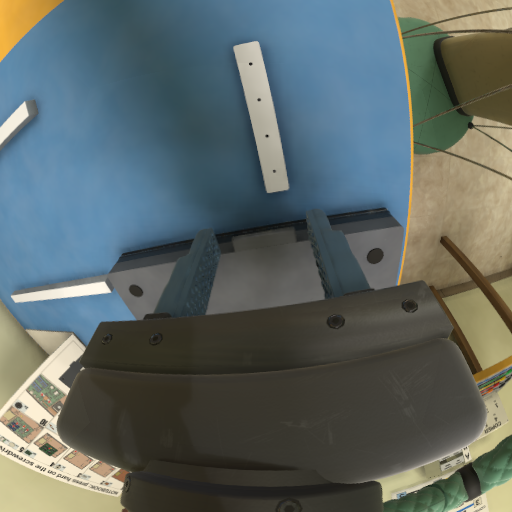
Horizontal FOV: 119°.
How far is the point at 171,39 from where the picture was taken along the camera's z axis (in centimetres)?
11.5

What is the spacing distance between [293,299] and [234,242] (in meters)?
0.07

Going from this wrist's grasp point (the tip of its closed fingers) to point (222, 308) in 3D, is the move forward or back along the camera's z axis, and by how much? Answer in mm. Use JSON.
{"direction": "forward", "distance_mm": 54}

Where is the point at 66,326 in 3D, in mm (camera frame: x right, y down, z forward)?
(-310, 115, 308)

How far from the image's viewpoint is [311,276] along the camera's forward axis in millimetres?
183

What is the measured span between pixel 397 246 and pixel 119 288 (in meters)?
0.24

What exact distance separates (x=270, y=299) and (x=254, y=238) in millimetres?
58

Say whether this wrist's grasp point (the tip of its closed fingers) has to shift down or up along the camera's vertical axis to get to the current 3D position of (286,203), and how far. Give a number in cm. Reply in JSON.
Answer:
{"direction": "up", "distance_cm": 2.6}

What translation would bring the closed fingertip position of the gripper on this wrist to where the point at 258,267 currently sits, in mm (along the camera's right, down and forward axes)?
(-1, 23, 27)

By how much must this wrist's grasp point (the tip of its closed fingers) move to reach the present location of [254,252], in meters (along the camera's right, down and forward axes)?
(-0.004, 0.012, 0.020)

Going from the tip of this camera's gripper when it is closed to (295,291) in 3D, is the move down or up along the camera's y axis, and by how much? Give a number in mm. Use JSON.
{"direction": "down", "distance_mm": 43}

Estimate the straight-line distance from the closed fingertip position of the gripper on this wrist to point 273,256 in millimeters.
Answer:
28

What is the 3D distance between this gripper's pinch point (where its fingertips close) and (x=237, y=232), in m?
0.05

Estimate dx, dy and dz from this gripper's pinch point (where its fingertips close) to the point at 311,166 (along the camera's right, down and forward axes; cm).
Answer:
(3.7, -5.1, 1.7)

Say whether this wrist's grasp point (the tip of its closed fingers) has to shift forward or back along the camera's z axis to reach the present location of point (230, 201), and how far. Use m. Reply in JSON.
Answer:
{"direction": "forward", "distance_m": 0.035}

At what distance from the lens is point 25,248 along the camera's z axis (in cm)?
22.1

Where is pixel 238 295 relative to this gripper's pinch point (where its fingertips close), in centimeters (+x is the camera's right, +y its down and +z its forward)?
(-1.7, 4.6, 4.4)

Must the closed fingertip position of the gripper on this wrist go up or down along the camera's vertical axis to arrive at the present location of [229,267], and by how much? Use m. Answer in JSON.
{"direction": "down", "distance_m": 0.023}

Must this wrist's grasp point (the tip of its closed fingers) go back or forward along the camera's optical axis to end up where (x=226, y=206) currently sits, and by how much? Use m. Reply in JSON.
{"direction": "forward", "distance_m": 0.038}

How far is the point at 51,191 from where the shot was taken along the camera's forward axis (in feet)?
0.59
